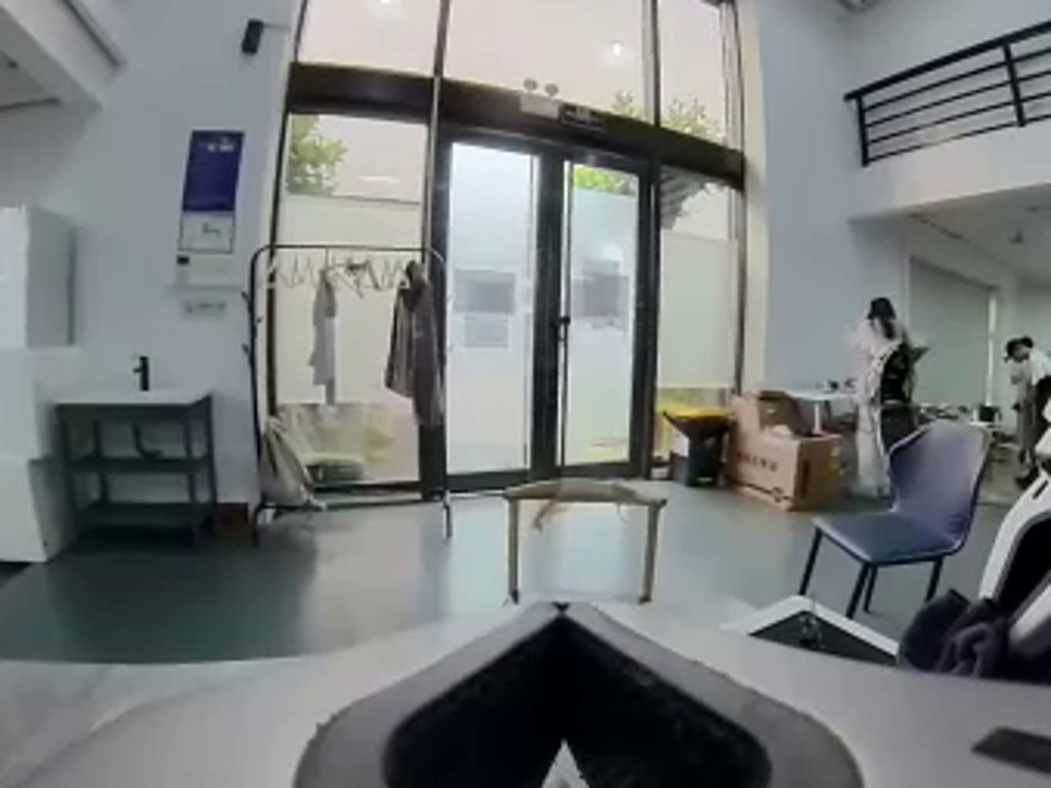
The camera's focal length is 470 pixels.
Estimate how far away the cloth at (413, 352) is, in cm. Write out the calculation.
Real span ≈ 71.9 cm
Endpoints: (413, 265), (413, 407)
Span in pixels = 407 - 265 = 142 px
Distance from the camera = focal length × real span / span in pixels = 470 × 71.9 / 142 = 238.0 cm
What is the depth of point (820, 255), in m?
3.550
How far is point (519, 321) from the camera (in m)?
2.965
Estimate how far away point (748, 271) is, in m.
3.517
